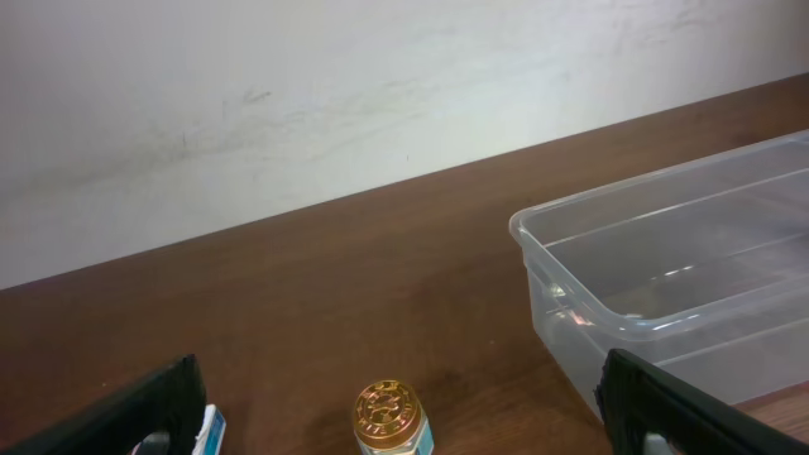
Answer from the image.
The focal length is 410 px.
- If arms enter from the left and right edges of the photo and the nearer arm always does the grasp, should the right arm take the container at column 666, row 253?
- Yes
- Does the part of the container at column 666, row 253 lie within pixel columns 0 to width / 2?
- No
